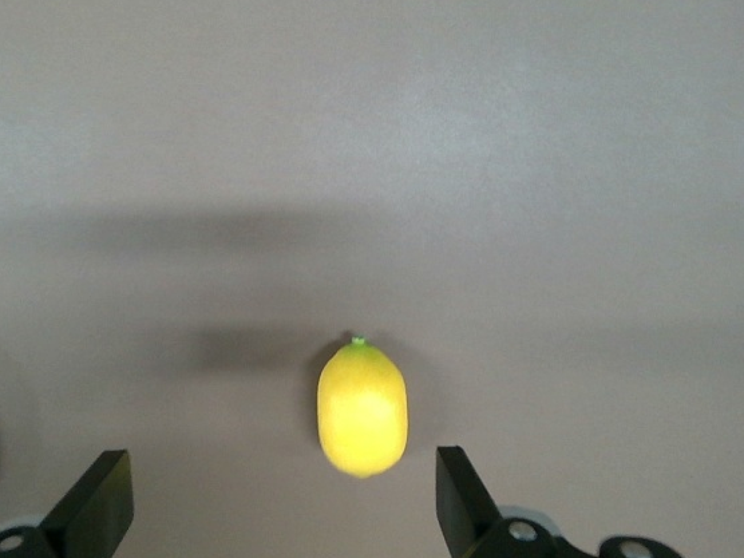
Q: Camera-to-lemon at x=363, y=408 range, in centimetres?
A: It's roughly 32.1 cm from the lens.
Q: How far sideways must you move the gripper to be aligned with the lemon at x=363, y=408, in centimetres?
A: Roughly 4.0 cm right.
